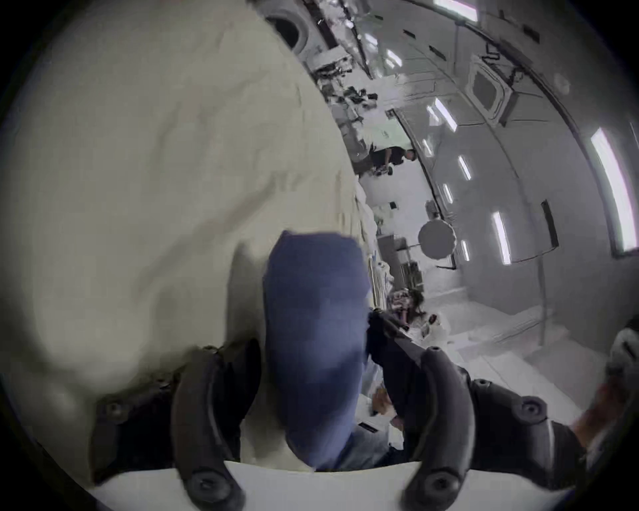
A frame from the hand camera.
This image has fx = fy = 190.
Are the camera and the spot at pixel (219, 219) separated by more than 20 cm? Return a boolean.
False

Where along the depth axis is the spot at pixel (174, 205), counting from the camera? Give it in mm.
72

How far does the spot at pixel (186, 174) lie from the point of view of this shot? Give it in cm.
7.8

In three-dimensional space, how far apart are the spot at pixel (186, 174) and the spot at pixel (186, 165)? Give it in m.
0.006

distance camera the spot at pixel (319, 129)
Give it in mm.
408

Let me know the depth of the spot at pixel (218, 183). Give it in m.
0.101

